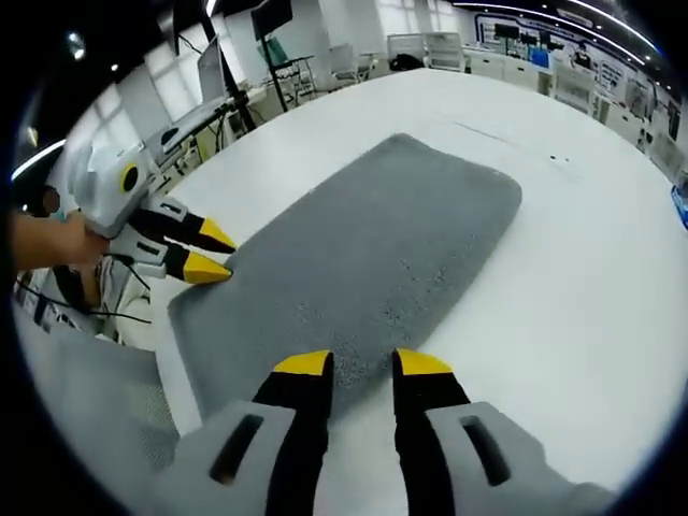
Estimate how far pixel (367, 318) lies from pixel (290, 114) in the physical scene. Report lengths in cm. 65 cm.
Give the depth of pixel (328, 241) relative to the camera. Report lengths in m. 0.19 m.
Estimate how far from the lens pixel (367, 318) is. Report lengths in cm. 15 cm.
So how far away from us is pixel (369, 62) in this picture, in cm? 266 cm.
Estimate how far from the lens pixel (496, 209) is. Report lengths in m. 0.17 m.
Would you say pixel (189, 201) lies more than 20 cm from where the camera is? Yes.
